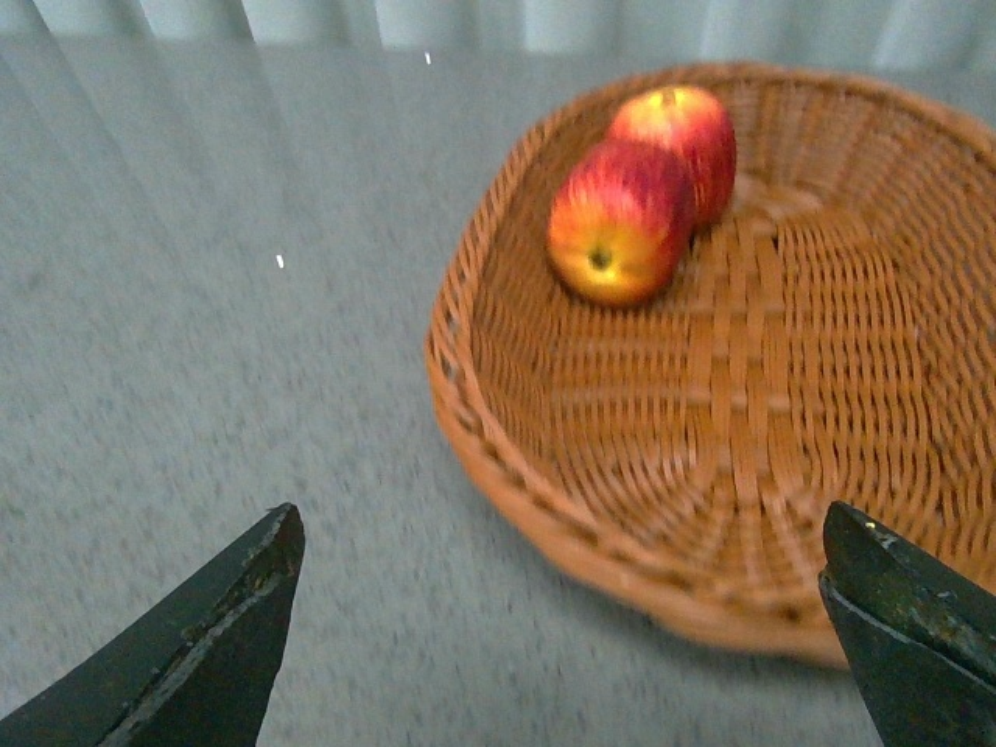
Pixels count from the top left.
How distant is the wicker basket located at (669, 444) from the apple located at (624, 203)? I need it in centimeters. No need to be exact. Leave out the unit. 10
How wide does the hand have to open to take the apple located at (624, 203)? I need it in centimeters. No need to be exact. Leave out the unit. 6
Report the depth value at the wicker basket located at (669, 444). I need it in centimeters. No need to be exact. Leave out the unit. 24
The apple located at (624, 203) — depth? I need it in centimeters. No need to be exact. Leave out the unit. 25
